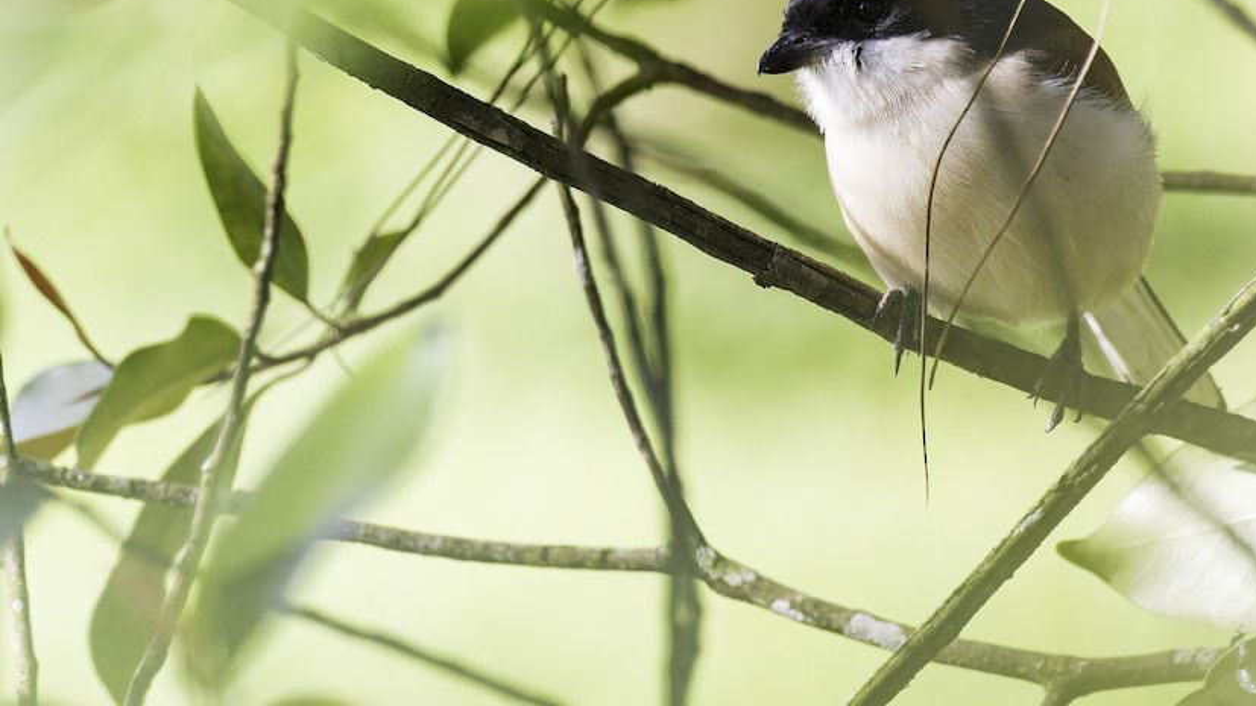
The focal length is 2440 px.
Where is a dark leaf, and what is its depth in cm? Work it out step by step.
Location: (312, 495)
Edges: (195, 649), (436, 334)
Apparent size = sqrt((436 - 195)^2 + (649 - 334)^2) = 397 px
True size ≈ 6.6 cm
Depth = focal length * true size / apparent size = 2440 * 6.6 / 397 = 40.6 cm
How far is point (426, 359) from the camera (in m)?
0.418
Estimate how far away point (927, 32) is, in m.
0.745
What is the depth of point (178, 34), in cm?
42.7
